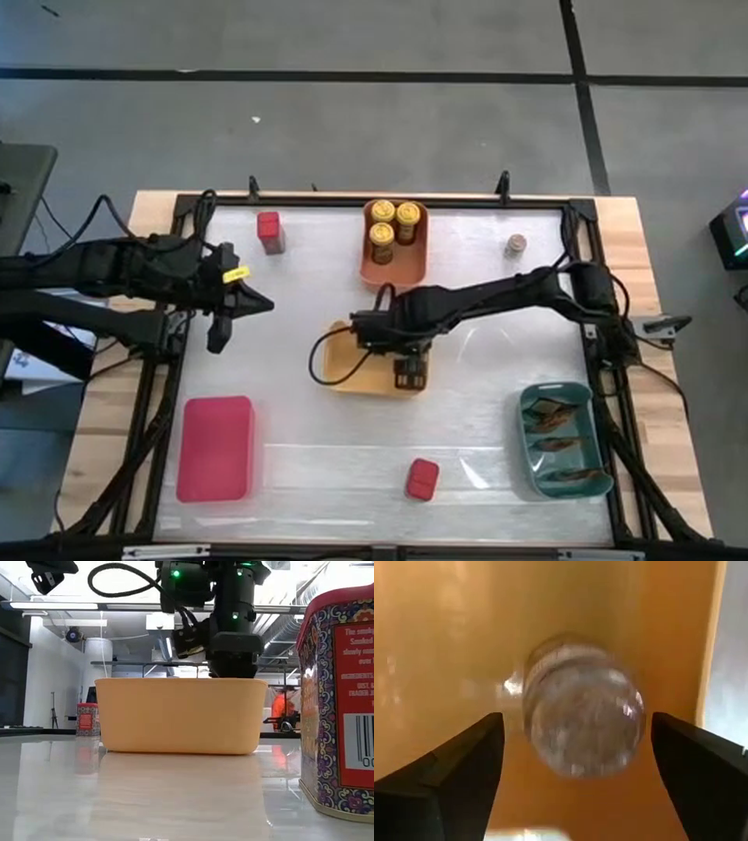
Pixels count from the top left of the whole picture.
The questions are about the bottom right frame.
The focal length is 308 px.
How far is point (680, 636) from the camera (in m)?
0.11
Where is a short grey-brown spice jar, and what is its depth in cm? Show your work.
Location: (582, 719)
Edges: (523, 707), (643, 707)
Span in pixels = 643 − 523 = 120 px
Real span ≈ 3.9 cm
Depth = focal length × real span / span in pixels = 308 × 3.9 / 120 = 10.0 cm
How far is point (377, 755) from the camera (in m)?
0.13
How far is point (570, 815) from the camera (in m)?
0.11
